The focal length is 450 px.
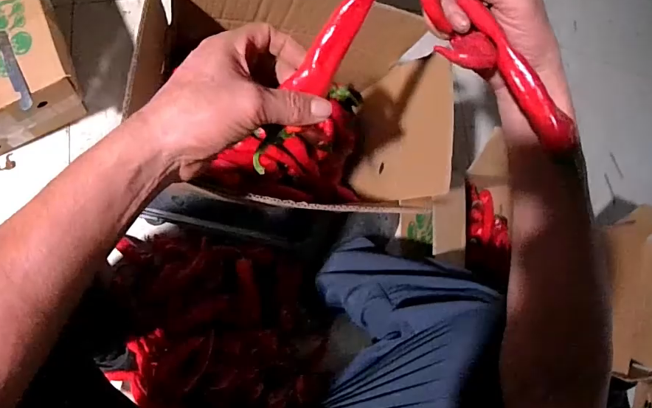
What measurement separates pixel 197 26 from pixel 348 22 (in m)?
0.272

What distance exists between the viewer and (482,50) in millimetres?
278

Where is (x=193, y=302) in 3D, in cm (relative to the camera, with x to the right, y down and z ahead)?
(-19.8, 15.1, 65.5)

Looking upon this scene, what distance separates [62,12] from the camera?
68.2 cm

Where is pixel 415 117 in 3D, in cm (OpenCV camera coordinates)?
(11.0, -10.2, 52.7)

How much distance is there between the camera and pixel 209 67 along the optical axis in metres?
0.263

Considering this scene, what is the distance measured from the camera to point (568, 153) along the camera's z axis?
273 mm

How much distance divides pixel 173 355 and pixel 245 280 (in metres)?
0.159

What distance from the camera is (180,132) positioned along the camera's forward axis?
0.250 meters

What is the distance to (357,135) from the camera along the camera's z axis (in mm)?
634

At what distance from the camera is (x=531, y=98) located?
27.1cm

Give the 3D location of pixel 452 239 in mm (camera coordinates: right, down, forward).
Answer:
(183, 47, 631)

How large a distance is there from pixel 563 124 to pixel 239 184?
39.9 cm

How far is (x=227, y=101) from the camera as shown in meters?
0.255

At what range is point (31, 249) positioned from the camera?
209mm
